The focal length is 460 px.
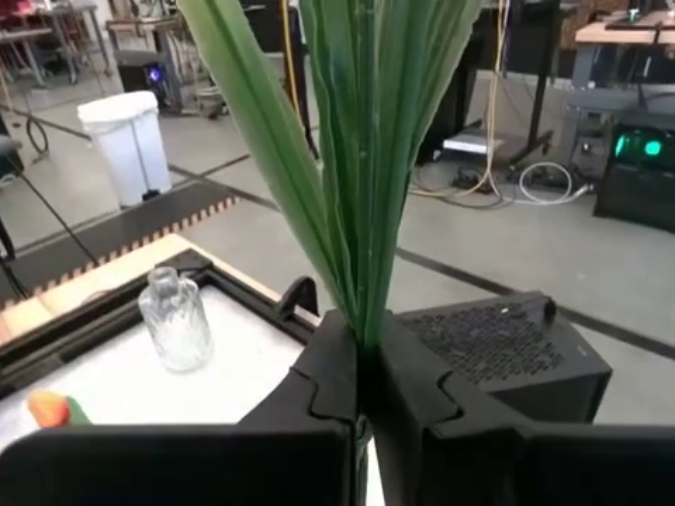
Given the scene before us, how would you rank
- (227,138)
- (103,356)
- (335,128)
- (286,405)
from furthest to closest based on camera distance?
(227,138) > (103,356) > (335,128) > (286,405)

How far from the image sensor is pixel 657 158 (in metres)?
2.179

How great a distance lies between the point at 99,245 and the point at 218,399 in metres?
2.353

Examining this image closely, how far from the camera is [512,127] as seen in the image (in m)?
3.126

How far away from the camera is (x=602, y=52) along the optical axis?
2378 millimetres

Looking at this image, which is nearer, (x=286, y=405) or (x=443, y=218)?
(x=286, y=405)

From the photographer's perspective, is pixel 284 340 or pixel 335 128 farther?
pixel 284 340

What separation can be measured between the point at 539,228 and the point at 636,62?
93.7cm

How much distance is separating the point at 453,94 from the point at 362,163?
3.077 metres

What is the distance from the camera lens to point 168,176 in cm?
306.1

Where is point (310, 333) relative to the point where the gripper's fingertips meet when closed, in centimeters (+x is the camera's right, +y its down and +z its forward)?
(-3.7, 7.3, 41.0)

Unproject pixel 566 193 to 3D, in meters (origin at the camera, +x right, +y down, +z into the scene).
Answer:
(1.290, -0.338, 2.626)

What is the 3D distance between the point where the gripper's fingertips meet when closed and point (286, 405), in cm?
4.9

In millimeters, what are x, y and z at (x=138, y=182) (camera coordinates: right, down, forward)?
(-1305, -465, 2918)

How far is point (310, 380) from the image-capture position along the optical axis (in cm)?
7.0

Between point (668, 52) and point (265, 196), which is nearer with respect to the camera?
point (668, 52)

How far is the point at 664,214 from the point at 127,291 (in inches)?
97.56

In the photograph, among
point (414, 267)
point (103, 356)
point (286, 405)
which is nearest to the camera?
point (286, 405)

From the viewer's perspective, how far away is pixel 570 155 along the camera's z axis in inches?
106.58

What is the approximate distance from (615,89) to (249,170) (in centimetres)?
229.0

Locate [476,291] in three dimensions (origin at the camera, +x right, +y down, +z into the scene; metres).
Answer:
(0.586, 0.165, 1.962)

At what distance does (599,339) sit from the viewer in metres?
1.671

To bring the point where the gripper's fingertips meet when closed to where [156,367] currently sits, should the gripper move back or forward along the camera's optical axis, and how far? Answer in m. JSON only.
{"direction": "forward", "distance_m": 0.387}

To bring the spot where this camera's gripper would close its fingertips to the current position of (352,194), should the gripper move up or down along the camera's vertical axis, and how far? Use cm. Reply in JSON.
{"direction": "up", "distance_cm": 3.0}

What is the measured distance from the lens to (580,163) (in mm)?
2688

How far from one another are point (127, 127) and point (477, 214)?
216.2cm

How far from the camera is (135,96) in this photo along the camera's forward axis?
298.4 centimetres
